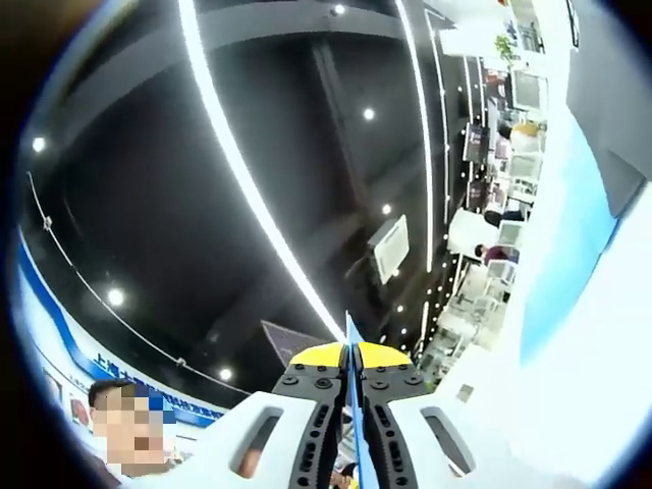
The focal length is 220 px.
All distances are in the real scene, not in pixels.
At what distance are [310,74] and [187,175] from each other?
192.4cm

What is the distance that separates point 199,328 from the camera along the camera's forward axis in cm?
212.2

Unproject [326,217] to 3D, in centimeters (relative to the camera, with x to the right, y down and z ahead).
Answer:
(-28.2, -42.7, 302.0)

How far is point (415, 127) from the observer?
12.444 feet

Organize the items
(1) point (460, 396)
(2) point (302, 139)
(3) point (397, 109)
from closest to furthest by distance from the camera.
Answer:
(1) point (460, 396), (2) point (302, 139), (3) point (397, 109)

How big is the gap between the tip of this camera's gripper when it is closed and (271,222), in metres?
1.899

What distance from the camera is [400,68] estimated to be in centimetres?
302.2

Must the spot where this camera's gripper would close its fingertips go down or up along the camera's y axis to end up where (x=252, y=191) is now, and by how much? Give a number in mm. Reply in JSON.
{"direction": "up", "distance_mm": 525}

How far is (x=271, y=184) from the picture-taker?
7.596ft

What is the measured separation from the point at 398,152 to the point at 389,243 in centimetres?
174.0

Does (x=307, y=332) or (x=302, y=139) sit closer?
(x=302, y=139)

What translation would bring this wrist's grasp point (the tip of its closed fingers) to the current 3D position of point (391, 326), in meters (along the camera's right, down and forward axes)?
(1.213, 2.082, 5.347)

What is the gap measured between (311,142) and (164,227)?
200.4 centimetres

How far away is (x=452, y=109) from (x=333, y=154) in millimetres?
4684

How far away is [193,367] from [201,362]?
168 millimetres

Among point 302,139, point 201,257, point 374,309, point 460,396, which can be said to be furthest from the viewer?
point 374,309

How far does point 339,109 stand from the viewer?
100.85 inches

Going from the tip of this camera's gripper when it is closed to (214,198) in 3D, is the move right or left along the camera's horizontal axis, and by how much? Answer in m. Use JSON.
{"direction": "left", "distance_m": 1.409}

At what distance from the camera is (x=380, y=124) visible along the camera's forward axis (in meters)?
3.152

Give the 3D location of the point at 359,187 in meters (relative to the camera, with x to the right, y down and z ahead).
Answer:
(0.197, -0.933, 3.274)

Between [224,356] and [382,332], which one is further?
[382,332]

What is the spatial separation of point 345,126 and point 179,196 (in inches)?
91.91

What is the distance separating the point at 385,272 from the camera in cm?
410.3

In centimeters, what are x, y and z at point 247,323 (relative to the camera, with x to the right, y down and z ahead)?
(-138.1, 105.3, 262.7)

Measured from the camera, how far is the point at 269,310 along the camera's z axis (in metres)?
2.836

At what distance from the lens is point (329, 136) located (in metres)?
2.612

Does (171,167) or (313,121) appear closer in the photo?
(171,167)
